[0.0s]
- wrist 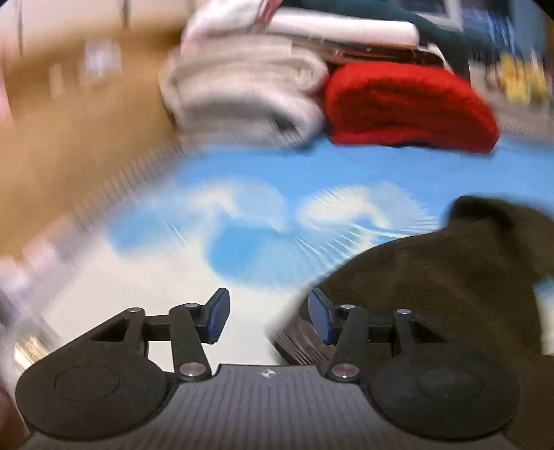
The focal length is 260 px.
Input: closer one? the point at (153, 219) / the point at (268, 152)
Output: the point at (153, 219)
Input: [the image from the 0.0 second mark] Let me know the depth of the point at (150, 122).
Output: 85.2 cm
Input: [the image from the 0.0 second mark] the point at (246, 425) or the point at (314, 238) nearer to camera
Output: the point at (246, 425)
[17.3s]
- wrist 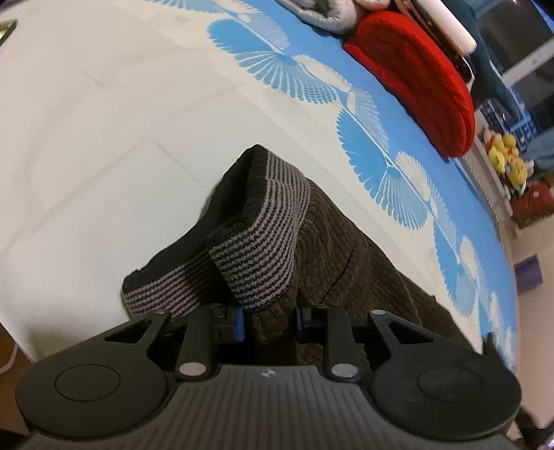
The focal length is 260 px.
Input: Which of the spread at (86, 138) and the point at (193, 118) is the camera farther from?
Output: the point at (193, 118)
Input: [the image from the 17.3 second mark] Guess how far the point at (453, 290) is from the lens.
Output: 44.0 cm
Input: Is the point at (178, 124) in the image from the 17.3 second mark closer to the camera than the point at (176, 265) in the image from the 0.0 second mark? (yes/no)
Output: yes
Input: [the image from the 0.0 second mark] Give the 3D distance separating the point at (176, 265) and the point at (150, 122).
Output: 68.2 cm
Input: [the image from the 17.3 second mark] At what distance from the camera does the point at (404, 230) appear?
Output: 39.5 cm
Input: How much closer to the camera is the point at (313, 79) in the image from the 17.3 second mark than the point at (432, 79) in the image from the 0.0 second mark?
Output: 11.9 cm
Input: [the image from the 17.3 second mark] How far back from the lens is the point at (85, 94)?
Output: 18.1 cm
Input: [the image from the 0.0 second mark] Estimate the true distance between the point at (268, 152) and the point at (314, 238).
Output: 45.8 cm
